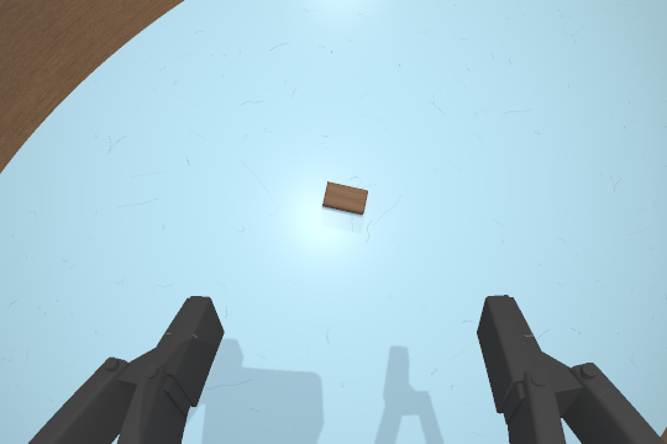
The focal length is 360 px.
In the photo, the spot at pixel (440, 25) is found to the right of the gripper.
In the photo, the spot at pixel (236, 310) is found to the left of the gripper.
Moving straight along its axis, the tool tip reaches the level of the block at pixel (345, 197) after 14.5 cm.
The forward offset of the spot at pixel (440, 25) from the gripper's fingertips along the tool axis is 27.3 cm.
